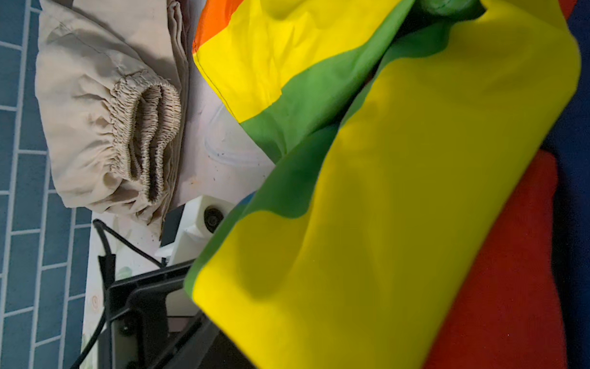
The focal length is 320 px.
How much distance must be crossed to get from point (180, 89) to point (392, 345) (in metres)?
0.439

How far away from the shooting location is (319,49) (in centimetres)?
14.2

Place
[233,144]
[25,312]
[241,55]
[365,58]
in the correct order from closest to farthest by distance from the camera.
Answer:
1. [365,58]
2. [241,55]
3. [233,144]
4. [25,312]

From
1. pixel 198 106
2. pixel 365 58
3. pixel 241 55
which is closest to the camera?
pixel 365 58

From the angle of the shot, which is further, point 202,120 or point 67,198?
point 67,198

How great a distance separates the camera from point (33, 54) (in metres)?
0.605

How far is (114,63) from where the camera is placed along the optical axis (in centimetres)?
43.7

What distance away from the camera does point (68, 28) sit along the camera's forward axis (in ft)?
1.571

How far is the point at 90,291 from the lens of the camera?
26.15 inches

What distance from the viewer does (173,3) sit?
0.430 metres

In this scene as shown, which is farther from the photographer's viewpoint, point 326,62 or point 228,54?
point 228,54

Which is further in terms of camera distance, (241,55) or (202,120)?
(202,120)

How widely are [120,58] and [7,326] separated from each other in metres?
0.485

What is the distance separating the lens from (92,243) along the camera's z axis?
661 millimetres

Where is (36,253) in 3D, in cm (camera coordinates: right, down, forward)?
(-41.6, 10.3, 66.3)

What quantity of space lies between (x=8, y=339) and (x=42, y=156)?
283 mm

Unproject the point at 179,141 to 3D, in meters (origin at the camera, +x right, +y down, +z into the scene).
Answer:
(-0.147, -0.056, 0.478)

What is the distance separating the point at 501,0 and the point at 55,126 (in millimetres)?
575

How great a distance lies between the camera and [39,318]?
0.686 meters

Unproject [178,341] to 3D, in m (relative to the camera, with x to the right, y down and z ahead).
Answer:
(-0.046, 0.060, 0.154)

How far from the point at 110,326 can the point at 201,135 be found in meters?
0.316

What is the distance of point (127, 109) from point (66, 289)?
1.424ft

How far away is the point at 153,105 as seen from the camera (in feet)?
1.461
